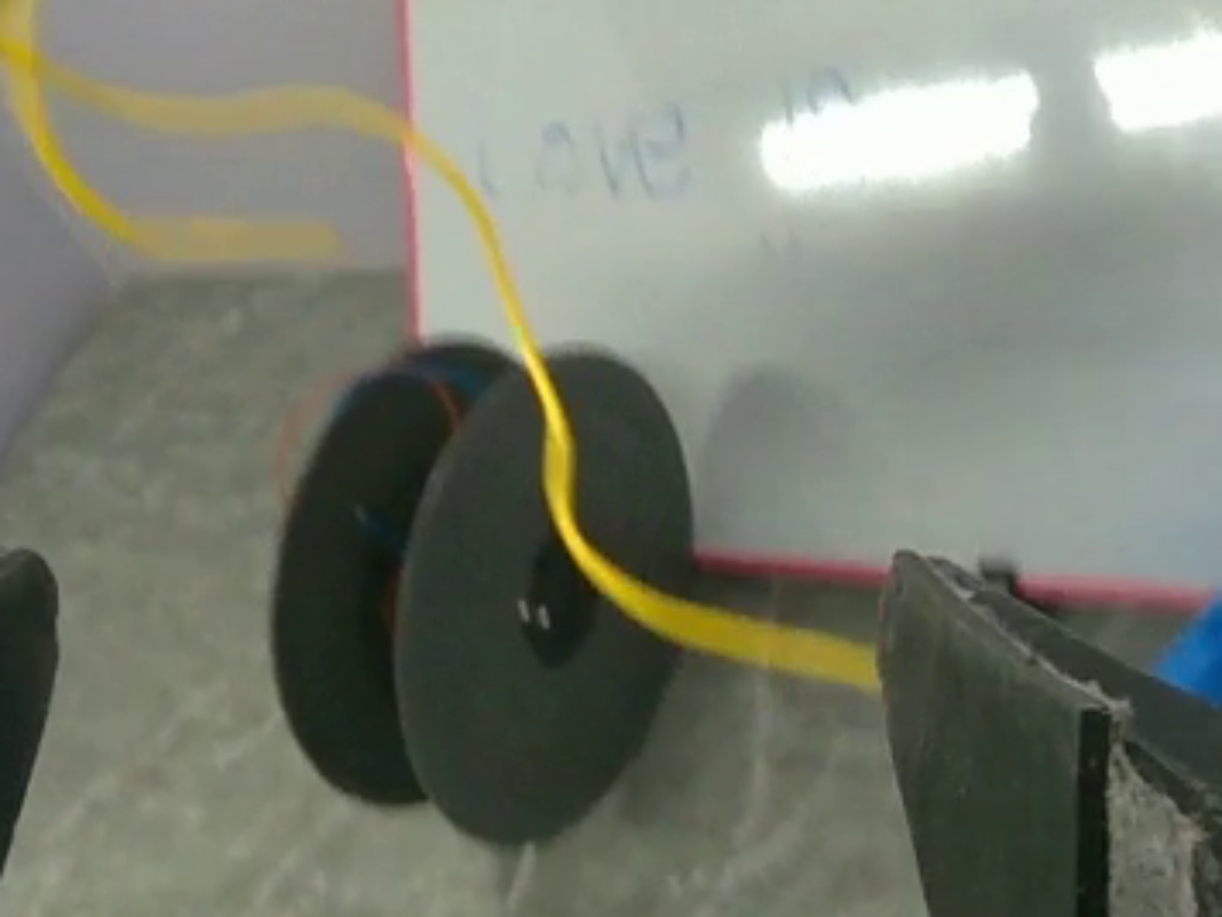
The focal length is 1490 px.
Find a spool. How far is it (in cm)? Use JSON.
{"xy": [389, 427], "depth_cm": 58.2}
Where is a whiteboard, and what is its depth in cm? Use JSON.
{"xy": [873, 97], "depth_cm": 60.7}
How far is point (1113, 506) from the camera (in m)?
0.563
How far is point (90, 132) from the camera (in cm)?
98.7
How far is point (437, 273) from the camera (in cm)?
74.8
